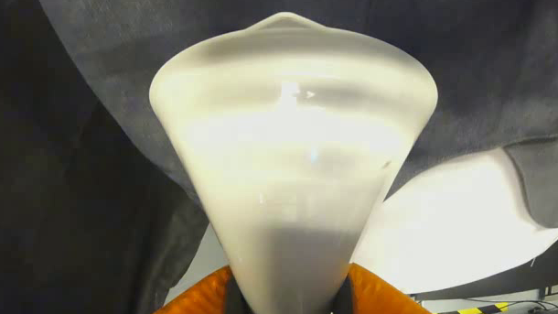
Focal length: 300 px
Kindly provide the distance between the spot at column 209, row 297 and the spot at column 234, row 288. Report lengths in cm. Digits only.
1.3
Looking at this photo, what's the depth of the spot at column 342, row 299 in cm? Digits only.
10.3
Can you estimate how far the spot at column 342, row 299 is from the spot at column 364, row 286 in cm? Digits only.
1.5
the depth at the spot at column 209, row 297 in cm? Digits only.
10.8
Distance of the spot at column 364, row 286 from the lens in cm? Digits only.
11.3
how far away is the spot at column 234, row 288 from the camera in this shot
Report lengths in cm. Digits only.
11.7
